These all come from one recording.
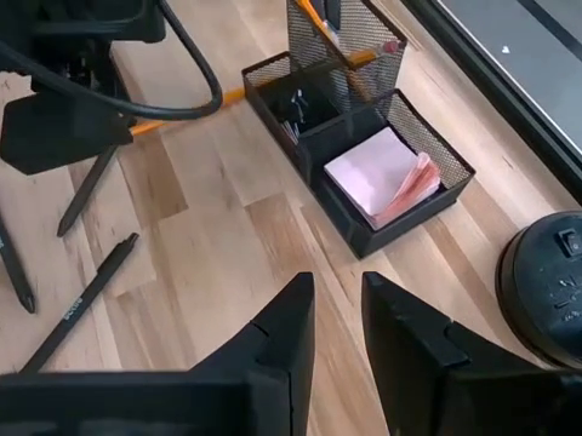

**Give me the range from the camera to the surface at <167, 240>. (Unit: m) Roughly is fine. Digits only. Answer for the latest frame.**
0.33

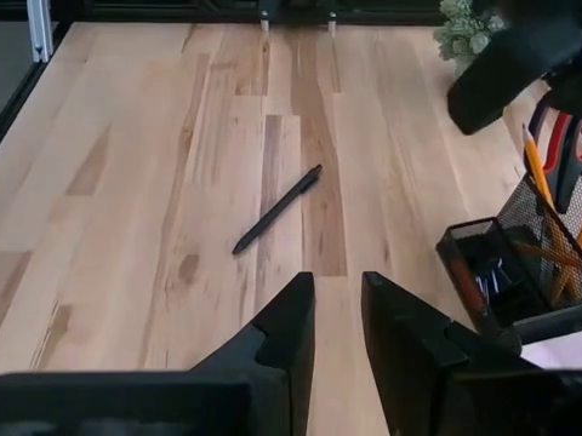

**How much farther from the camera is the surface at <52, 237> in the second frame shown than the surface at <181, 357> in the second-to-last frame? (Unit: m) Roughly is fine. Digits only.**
0.10

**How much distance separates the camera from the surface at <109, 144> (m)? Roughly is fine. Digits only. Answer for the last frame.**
0.47

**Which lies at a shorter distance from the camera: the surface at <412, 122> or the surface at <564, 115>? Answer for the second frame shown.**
surface at <564, 115>

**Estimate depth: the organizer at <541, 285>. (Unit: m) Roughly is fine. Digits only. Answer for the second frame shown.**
0.33

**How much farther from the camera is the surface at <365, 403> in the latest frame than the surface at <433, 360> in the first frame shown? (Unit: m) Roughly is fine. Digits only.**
0.25

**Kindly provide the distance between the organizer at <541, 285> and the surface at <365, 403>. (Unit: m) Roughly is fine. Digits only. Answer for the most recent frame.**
0.18

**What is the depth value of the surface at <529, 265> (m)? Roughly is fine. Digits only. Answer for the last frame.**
0.34

